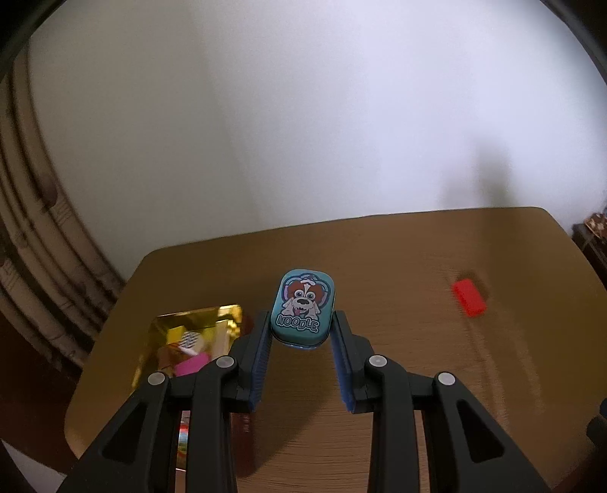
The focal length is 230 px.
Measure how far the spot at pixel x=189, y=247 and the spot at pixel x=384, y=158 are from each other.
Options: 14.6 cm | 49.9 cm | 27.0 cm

49.9 cm

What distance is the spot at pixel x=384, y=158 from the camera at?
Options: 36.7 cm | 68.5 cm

36.7 cm

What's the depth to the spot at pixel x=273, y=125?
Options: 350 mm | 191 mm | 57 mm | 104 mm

350 mm

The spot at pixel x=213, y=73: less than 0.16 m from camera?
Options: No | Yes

No

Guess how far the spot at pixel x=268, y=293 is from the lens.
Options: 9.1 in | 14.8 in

14.8 in

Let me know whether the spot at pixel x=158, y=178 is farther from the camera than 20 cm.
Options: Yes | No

Yes

